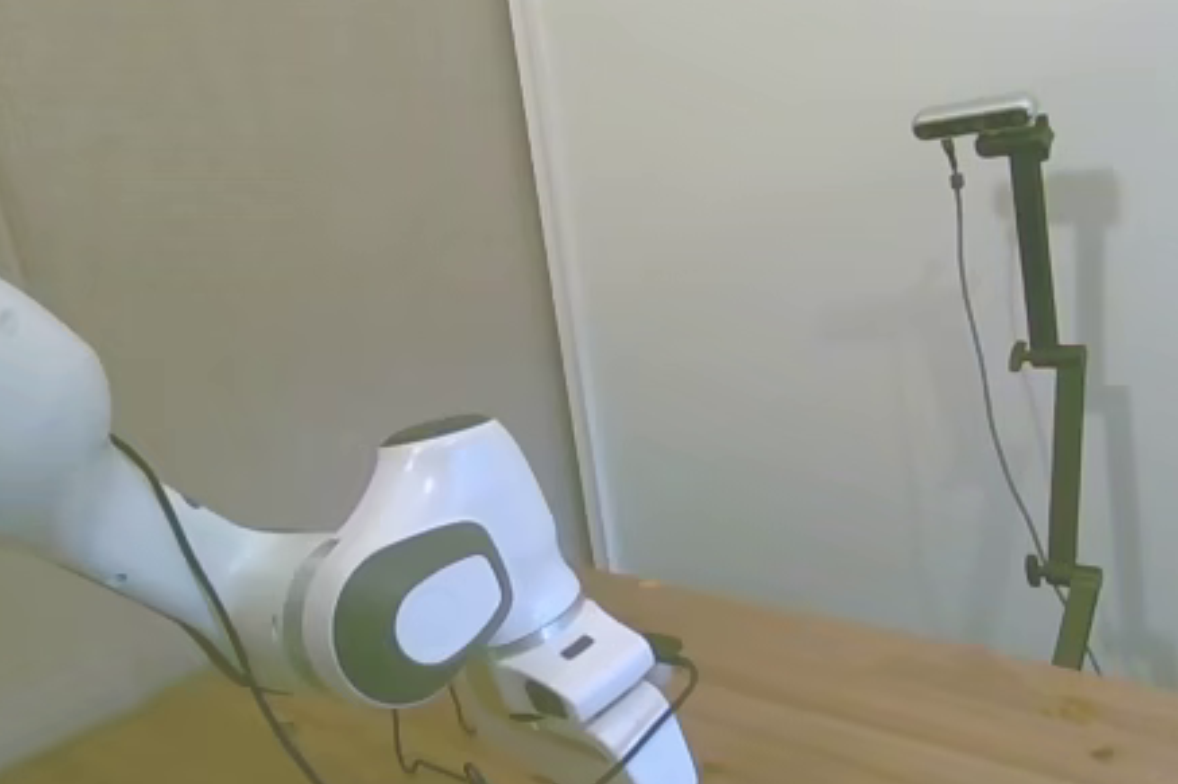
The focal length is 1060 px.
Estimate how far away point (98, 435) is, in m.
0.463
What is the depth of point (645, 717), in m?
0.605
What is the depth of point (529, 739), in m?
0.691
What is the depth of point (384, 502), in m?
0.577
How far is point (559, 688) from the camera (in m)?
0.598
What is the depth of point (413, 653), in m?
0.543
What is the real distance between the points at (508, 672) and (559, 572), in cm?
6.6
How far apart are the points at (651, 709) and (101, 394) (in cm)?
33.3
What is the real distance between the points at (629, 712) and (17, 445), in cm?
34.0
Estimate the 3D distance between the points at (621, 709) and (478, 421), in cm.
18.4
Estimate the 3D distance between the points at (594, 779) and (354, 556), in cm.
21.3
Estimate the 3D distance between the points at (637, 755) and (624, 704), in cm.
2.9
